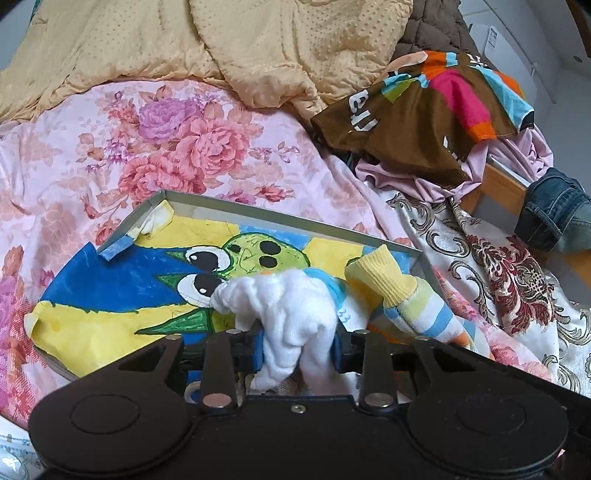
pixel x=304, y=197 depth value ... 44.0 cm.
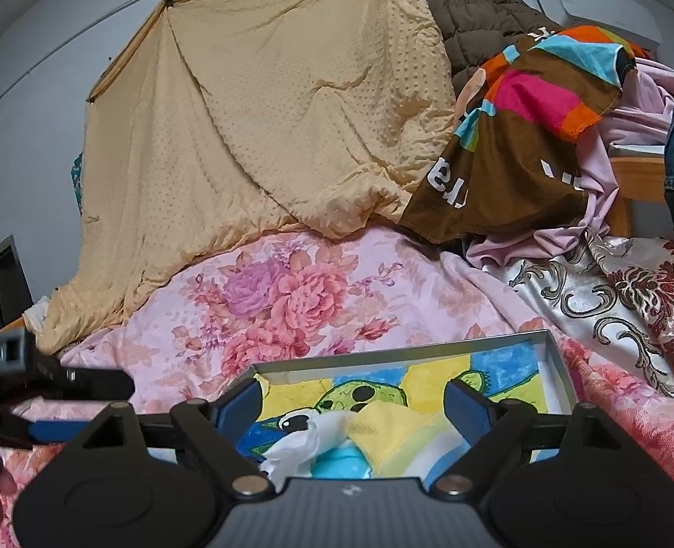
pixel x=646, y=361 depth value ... 19.0 cm.
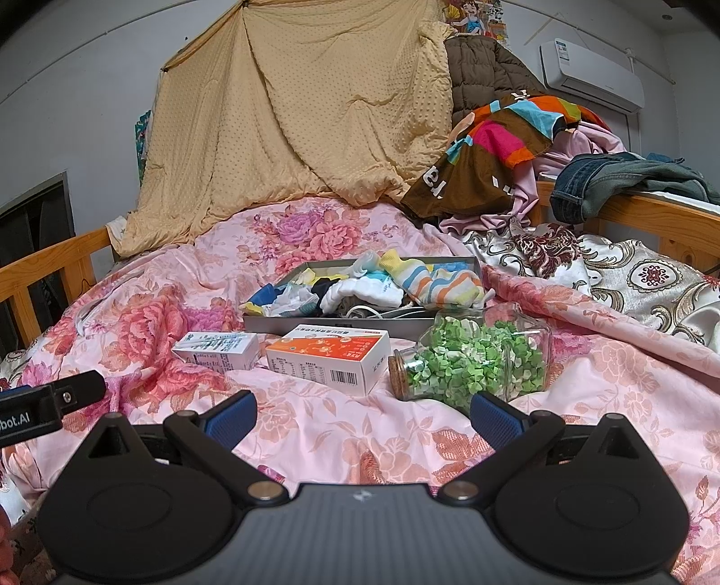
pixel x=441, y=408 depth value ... 30.4 cm.
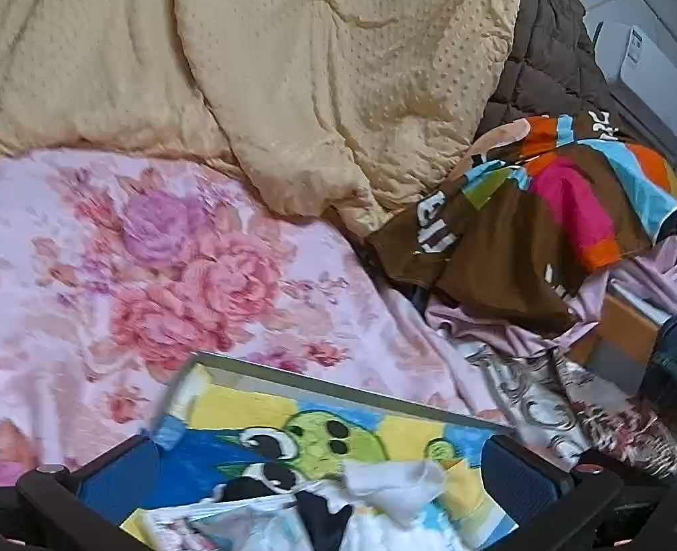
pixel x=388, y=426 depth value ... 49.2 cm.
